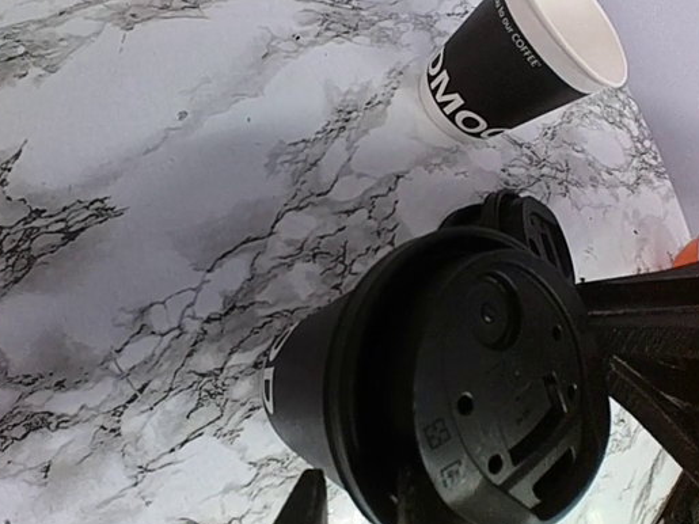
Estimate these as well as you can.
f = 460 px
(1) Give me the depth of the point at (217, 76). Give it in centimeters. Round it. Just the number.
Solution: 19
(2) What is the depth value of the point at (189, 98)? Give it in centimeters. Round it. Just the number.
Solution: 19
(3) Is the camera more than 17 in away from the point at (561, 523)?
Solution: No.
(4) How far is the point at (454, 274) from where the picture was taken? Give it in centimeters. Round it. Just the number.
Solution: 10
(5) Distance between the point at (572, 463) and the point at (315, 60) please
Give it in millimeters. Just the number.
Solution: 209
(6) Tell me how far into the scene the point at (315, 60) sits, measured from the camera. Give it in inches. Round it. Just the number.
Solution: 9
